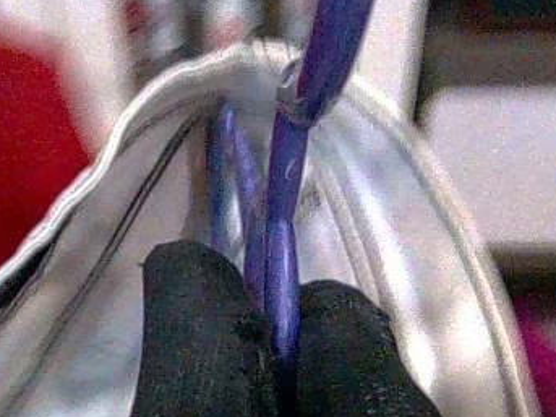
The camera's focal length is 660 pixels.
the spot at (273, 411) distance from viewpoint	6.2 cm
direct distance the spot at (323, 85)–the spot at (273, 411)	3.5 cm
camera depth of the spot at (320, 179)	14.7 cm
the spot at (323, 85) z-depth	7.3 cm
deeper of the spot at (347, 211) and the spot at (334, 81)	the spot at (347, 211)
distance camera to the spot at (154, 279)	8.2 cm
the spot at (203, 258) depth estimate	8.5 cm
